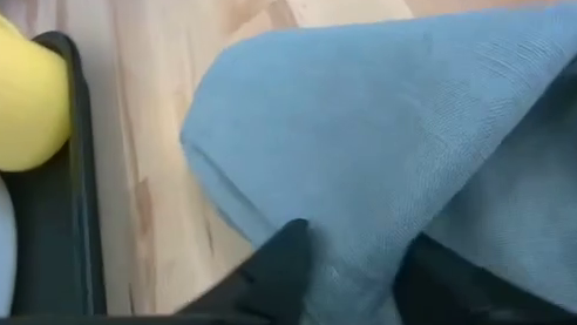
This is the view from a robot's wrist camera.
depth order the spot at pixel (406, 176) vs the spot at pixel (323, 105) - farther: the spot at pixel (323, 105)
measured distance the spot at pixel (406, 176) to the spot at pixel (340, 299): 35 millimetres
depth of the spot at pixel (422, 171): 92 millimetres
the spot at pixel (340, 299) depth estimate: 95 millimetres
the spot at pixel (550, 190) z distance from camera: 99 millimetres
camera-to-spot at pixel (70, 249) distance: 226 millimetres
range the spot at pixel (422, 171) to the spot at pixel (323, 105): 41 millimetres
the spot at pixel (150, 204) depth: 204 millimetres
